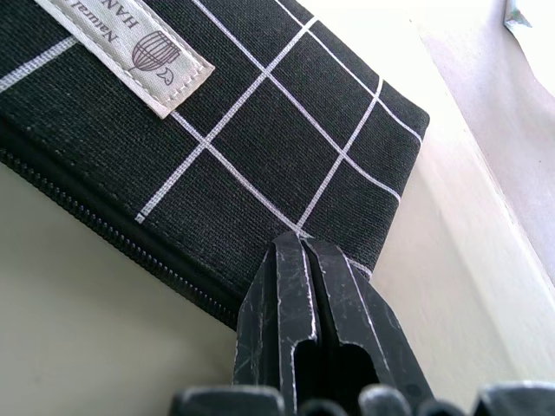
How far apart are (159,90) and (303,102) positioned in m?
0.05

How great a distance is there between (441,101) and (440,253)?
9.2 cm

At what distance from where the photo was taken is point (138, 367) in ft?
0.28

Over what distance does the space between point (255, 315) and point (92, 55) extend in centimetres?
7.6

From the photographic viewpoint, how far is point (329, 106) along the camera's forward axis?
4.81 inches

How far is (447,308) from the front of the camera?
13.4 centimetres

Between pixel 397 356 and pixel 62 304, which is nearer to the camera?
pixel 397 356

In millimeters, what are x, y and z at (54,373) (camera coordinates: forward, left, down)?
(78, 51, 38)

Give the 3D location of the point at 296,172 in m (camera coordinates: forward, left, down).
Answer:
(0.108, -0.007, -0.011)

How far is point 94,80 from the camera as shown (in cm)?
8.4

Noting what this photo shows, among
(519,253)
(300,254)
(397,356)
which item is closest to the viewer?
(397,356)

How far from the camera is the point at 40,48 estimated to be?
8.0 cm

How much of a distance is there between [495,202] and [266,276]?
0.16 meters

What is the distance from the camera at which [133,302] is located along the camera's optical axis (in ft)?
0.29

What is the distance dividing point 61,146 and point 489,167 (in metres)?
0.20

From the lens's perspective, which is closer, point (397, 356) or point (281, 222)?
point (397, 356)

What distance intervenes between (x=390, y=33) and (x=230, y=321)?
17.6 centimetres

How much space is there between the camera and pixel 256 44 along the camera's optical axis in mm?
112

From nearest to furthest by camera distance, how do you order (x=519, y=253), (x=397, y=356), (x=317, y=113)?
(x=397, y=356), (x=317, y=113), (x=519, y=253)

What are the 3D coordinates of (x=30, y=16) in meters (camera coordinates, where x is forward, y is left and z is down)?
(0.082, 0.059, -0.047)

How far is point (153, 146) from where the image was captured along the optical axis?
0.09 meters

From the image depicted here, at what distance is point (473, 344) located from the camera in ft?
0.44
